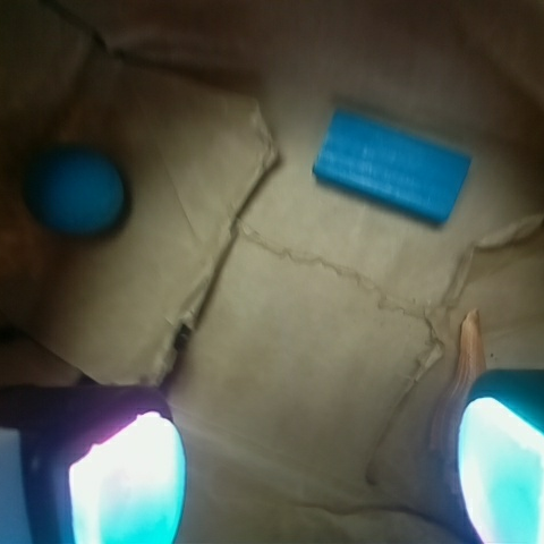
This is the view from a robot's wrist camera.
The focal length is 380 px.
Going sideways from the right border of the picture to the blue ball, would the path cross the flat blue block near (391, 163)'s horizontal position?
yes

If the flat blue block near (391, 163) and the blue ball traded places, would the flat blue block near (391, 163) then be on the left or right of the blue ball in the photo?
left

